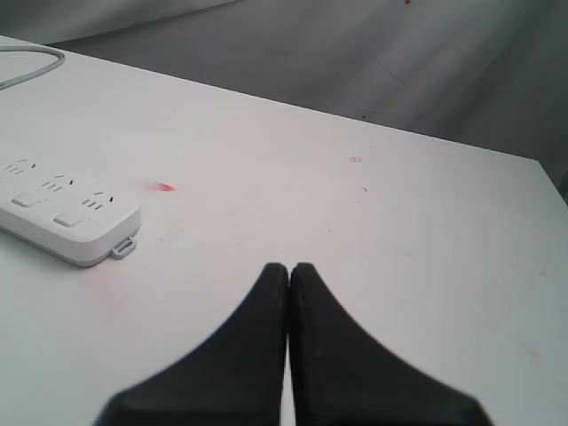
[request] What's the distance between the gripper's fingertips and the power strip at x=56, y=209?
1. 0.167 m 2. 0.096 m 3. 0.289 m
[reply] 3
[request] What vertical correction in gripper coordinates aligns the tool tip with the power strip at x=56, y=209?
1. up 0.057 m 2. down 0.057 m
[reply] 2
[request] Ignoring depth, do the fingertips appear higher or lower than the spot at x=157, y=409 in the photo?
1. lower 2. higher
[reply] 2
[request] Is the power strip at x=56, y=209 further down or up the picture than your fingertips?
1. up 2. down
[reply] 1
